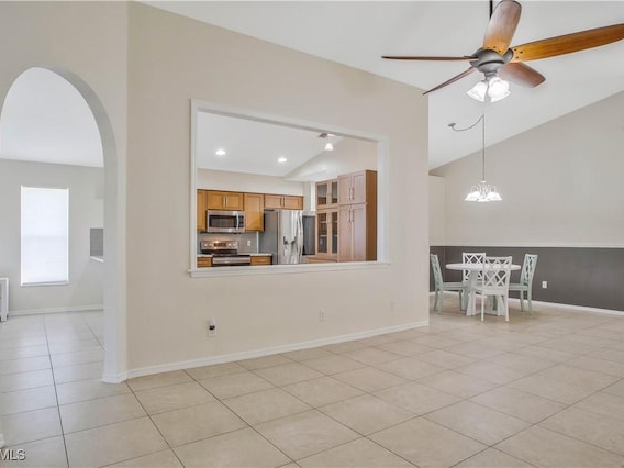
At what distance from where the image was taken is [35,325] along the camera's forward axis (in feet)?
17.7

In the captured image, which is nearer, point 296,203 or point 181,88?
point 181,88

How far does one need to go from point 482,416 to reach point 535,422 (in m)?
0.31

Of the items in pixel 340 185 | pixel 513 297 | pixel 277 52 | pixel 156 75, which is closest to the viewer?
pixel 156 75

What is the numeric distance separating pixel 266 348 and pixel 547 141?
6.07 meters

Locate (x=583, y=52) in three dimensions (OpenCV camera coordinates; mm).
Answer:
(3290, -2203, 5053)

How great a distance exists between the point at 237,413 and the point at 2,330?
4164 millimetres

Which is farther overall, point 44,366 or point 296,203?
point 296,203

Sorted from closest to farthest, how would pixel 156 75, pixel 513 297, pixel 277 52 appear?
pixel 156 75
pixel 277 52
pixel 513 297

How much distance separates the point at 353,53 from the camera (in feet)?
14.5

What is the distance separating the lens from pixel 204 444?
2.27 m

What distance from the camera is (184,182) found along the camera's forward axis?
3583 millimetres

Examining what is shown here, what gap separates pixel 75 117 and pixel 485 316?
6.15m

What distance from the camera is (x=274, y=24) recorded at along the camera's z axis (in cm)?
381

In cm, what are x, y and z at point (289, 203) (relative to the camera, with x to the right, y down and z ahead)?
(-47, -62, 838)

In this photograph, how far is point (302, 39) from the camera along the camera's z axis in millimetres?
4073

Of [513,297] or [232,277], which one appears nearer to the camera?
[232,277]

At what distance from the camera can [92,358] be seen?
3908mm

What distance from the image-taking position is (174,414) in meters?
2.64

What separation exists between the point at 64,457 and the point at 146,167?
7.05 feet

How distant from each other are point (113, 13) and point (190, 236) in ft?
6.15

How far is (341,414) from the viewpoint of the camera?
268 centimetres

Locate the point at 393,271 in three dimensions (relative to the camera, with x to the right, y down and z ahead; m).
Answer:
(1.01, 0.47, 5.10)
